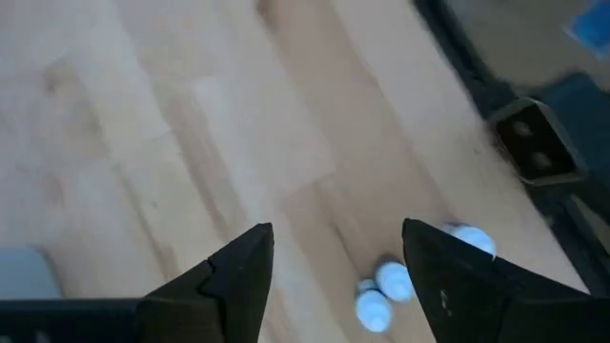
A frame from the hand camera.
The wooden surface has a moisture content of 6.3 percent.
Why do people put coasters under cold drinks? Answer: Coasters catch condensation so it doesn't leave marks on the furniture.
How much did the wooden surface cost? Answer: I can't tell its price from the photo.
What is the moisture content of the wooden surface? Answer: The moisture content of the wooden surface is 6.3 percent.
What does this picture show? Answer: It is a blurry view of a pale wooden surface with black gripper fingers and a few small, white-topped objects near the bottom edge.
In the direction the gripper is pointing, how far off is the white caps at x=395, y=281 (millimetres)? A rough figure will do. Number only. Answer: 27
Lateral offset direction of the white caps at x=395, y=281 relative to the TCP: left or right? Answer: right
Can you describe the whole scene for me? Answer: A light wooden surface with visible plank patterns fills most of the view, and two black gripper fingers reach in from the bottom. Small round white-topped items sit near the right finger, and a pale grey-blue object peeks in at the left edge. A dark edge with a boxy dark fitting runs along the upper right, with a bit of bright blue in the corner.
